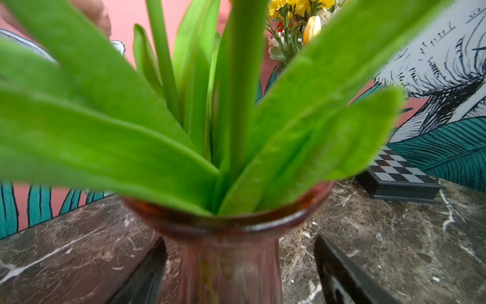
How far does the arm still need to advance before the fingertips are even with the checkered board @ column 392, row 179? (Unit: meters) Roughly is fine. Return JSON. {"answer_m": 0.23}
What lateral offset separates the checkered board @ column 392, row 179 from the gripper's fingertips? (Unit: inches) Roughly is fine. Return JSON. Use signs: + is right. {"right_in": 13}
